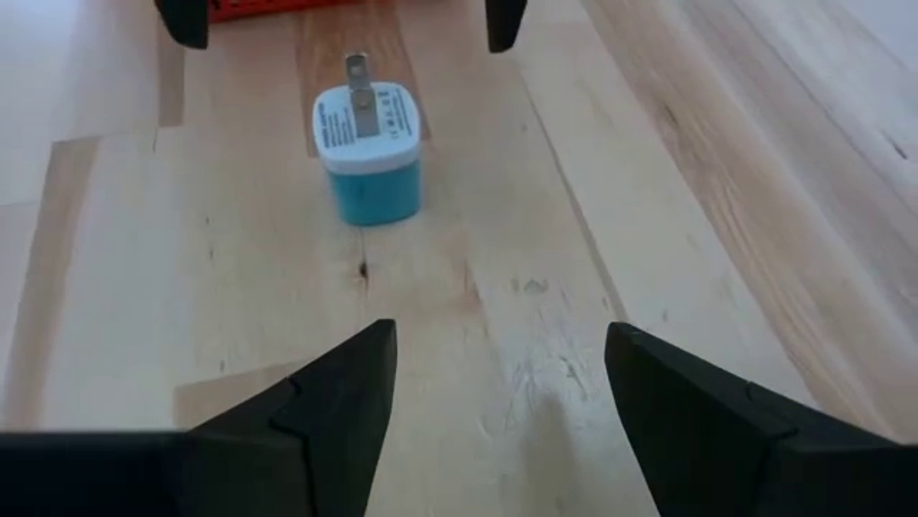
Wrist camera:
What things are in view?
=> Charger plug, wooden surface, black gripper fingers, part of a red object
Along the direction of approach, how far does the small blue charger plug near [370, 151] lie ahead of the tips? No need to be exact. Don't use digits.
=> Four centimetres.
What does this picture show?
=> It shows a white and teal charger plug on a light wooden surface, seen from a camera by a black gripper.
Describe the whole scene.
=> A small white and teal charger plug with metal prongs pointing up sits on a light wooden surface made of joined planks. Black gripper fingers reach in from the bottom corners, and two more dark tips show at the top. Part of a red object is visible at the top edge, left of the middle.
